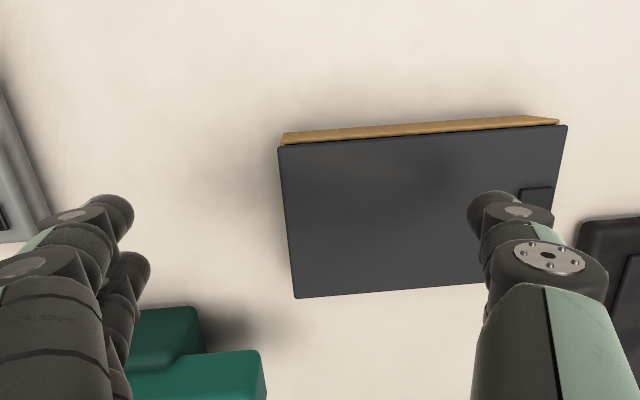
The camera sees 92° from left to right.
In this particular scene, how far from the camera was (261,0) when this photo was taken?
7.75 inches

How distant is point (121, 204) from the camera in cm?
13.9

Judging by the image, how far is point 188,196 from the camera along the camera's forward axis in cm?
23.9

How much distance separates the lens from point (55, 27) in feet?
0.644

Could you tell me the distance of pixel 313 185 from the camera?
7.79 inches

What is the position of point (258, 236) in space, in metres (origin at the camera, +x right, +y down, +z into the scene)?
(-0.050, 0.030, 0.254)

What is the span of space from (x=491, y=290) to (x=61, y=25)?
0.276m

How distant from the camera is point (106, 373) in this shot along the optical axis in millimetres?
60

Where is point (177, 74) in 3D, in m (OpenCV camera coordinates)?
(-0.096, -0.085, 0.209)

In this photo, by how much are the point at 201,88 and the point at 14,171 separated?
0.455ft

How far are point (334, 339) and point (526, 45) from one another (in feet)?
0.933

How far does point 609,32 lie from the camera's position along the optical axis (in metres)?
0.214

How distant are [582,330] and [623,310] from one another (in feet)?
0.977

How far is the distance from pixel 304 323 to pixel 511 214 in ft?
0.710

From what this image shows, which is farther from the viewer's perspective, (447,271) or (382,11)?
(447,271)

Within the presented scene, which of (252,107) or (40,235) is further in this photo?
(252,107)

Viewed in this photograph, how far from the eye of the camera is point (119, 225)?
130 millimetres

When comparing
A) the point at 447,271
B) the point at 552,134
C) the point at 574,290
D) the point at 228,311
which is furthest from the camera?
the point at 228,311

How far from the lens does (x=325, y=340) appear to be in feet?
0.966

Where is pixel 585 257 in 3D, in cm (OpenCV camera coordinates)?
(7.5, 1.6, 8.7)

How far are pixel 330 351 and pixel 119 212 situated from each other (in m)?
0.239

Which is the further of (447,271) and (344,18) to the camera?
(447,271)

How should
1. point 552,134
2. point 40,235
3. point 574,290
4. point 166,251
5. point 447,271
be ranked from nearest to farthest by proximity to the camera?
point 574,290, point 40,235, point 552,134, point 447,271, point 166,251
